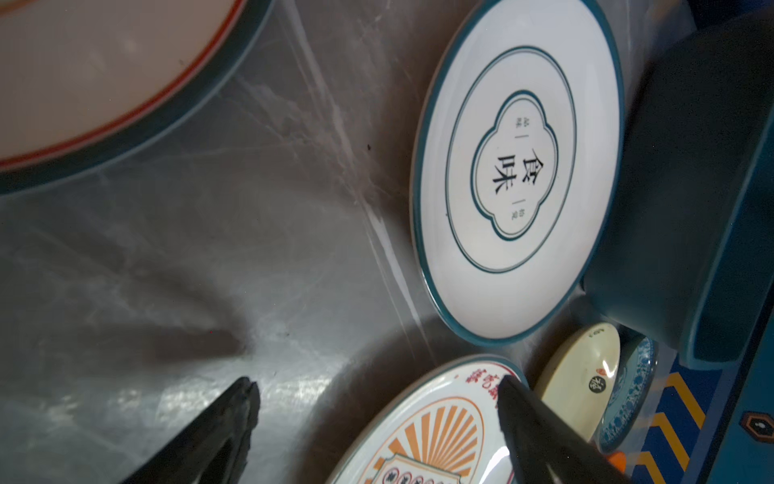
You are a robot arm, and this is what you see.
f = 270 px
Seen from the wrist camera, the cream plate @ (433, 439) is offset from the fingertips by 4 cm to the right.
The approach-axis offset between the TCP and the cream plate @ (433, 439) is 4 cm.
